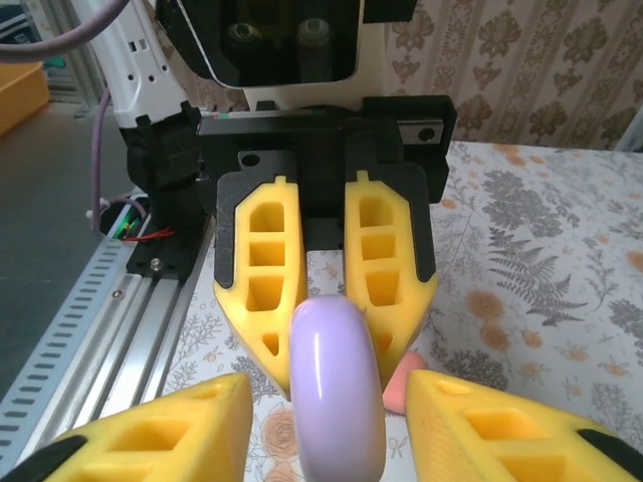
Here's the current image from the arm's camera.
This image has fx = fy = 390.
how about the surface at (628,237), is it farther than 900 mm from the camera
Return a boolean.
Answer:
false
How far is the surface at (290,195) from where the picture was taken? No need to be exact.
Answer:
~125 mm
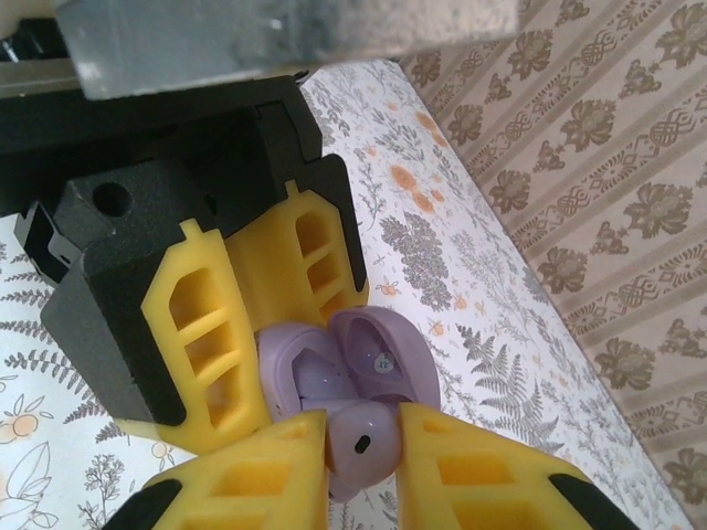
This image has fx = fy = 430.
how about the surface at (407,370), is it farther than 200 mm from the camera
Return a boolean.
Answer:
false
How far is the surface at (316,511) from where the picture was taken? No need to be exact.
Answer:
~63 mm
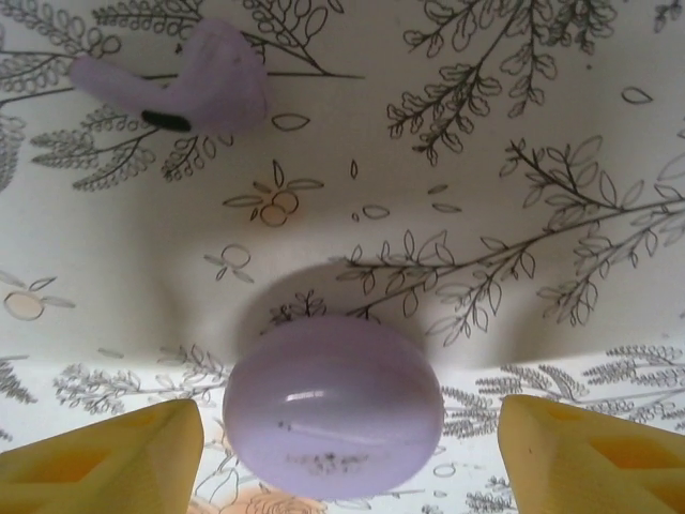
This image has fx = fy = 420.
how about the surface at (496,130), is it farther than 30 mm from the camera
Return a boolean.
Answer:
true
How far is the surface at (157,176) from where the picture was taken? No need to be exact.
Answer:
~80 mm
